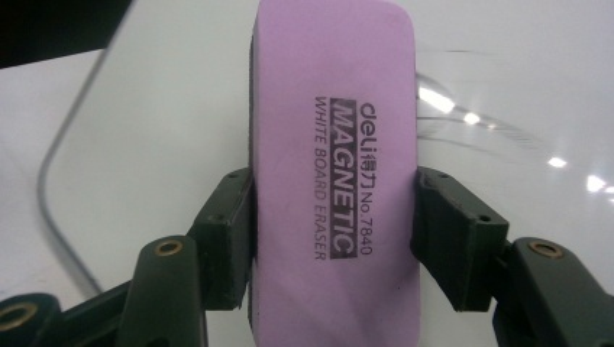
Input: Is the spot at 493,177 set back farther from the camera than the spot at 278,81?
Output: Yep
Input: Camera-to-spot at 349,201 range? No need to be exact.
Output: The spot at 349,201 lies at roughly 4 in from the camera.
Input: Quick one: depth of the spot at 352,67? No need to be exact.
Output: The spot at 352,67 appears at a camera distance of 4 in.
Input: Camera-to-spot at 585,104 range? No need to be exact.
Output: The z-distance from the camera to the spot at 585,104 is 4 in.
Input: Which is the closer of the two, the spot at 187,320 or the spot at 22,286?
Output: Depth-wise, of the spot at 187,320 and the spot at 22,286, the nearer is the spot at 187,320.
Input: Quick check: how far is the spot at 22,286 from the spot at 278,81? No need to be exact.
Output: A straight line from the spot at 22,286 to the spot at 278,81 would be 9 in long.
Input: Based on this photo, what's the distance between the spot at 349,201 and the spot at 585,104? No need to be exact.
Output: The distance from the spot at 349,201 to the spot at 585,104 is 3 in.
